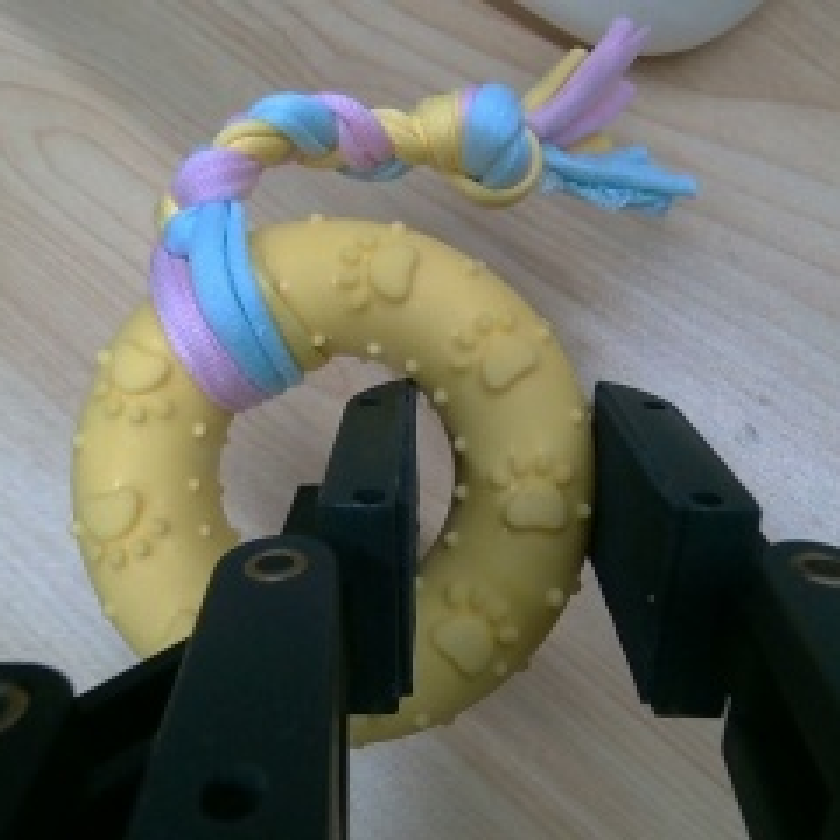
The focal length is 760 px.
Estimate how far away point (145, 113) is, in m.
0.187
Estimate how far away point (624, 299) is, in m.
0.171
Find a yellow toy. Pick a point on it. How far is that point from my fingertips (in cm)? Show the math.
Where the fingertips would meet: at (503, 464), depth: about 11.2 cm
Yellow toy: at (292, 295), depth: about 9.4 cm
Forward = object depth - fingertip depth = 9.4 - 11.2 = -1.8 cm
Right of the fingertips: about -2.7 cm
Down from the fingertips: about -2.2 cm
Total distance = sqrt(forward^2 + right^2 + down^2) = sqrt((-1.8)^2 + (-2.7)^2 + (-2.2)^2) = 3.9 cm
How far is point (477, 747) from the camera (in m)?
0.149
